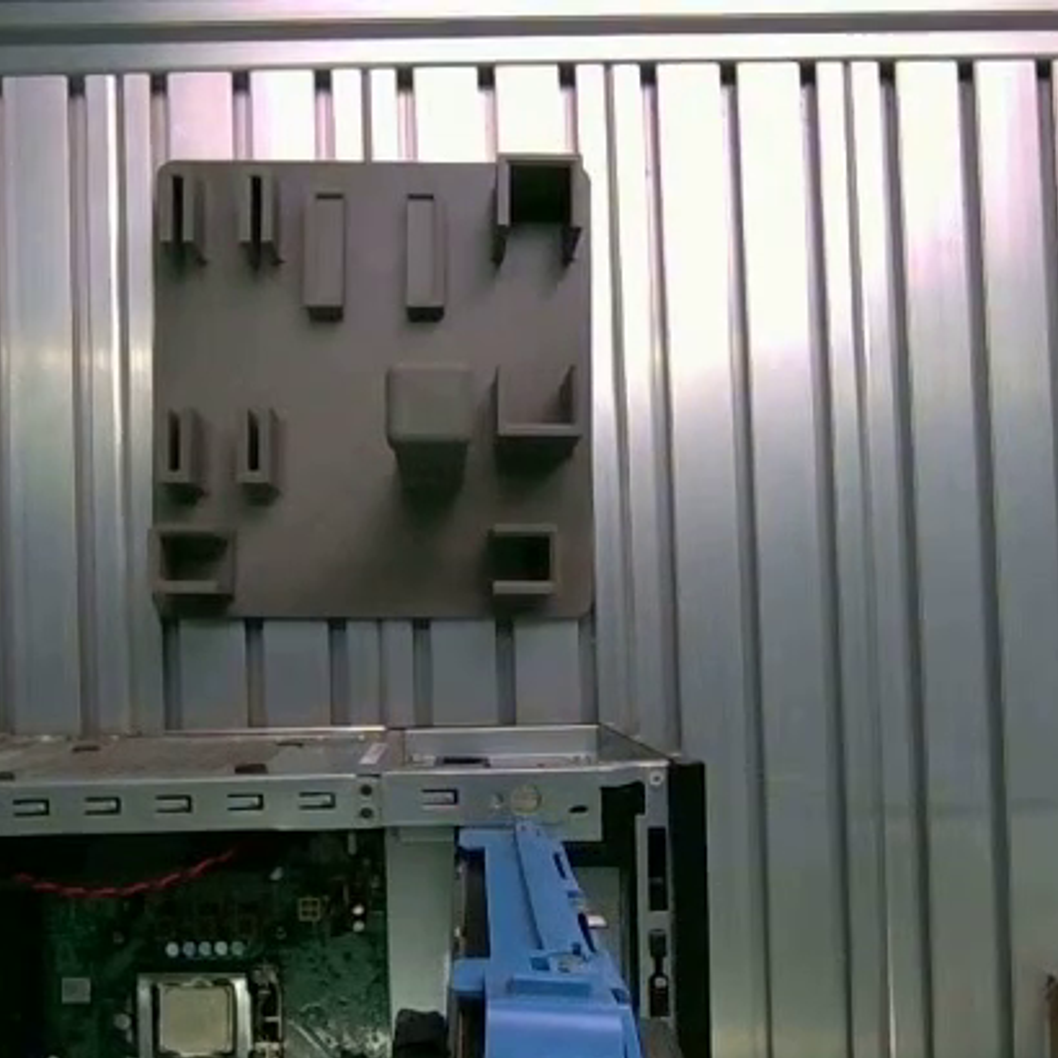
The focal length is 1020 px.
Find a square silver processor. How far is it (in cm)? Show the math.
Pixel: (192, 1012)
Edges: (138, 1020), (251, 1020)
Size in the image = 251 - 138 = 113 px
Actual size ≈ 5.1 cm
Distance = focal length × actual size / size in the image = 1020 × 5.1 / 113 = 46.0 cm
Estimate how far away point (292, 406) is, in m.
0.48
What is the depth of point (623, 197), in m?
0.50
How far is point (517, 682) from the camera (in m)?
0.49
